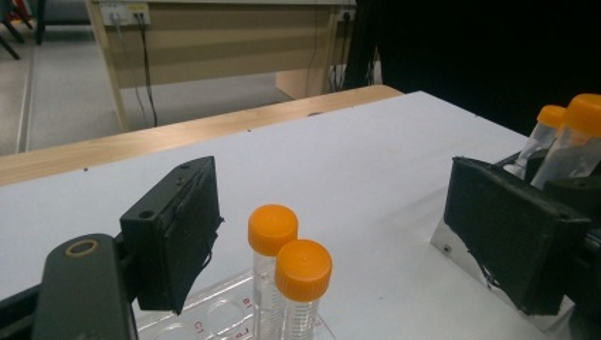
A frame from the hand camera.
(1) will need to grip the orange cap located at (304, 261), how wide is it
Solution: 2.0 centimetres
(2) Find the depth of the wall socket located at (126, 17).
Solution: 125.3 centimetres
